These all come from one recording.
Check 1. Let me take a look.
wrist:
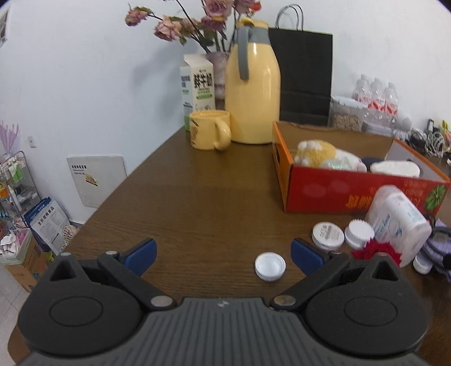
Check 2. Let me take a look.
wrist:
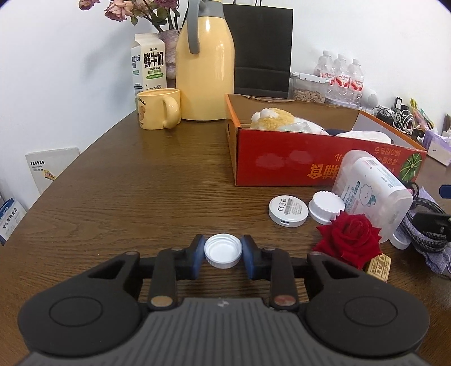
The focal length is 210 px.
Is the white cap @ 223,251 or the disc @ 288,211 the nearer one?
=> The white cap
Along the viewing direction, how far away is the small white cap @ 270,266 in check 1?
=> Around 19.4 centimetres
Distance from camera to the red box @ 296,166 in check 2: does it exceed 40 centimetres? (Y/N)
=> N
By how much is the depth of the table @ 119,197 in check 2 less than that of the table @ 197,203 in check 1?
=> 7.6 centimetres
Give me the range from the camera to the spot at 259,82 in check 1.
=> Around 43.5 centimetres
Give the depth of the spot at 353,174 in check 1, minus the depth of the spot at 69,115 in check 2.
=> -44.8 centimetres
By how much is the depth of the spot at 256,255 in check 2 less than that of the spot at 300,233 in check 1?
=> 13.4 centimetres
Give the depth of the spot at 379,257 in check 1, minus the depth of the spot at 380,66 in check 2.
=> -49.0 centimetres
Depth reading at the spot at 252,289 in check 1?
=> Around 18.2 centimetres
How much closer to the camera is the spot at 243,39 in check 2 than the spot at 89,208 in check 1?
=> 63.9 centimetres
